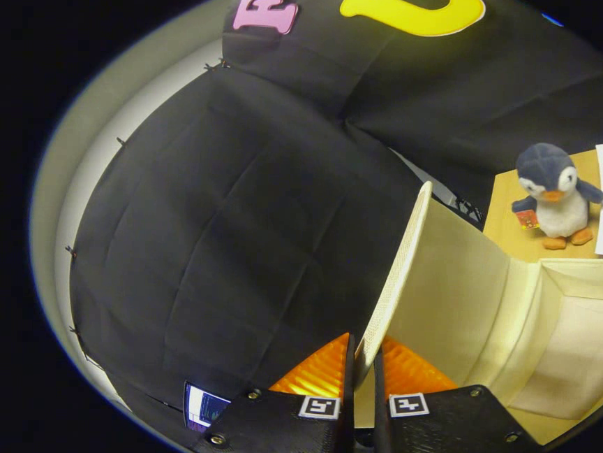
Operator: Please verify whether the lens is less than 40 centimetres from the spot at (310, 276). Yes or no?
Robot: no
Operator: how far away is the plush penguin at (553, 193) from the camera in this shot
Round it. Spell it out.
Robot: seventeen centimetres
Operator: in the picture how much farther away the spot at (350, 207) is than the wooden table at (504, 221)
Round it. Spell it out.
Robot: thirty-nine centimetres
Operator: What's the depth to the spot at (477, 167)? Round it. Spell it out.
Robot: sixty-one centimetres
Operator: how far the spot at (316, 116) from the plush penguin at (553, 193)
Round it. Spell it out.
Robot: eighty-four centimetres
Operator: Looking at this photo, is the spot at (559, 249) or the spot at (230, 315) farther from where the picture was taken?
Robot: the spot at (230, 315)
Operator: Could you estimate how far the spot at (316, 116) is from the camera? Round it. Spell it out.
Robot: eighty-two centimetres
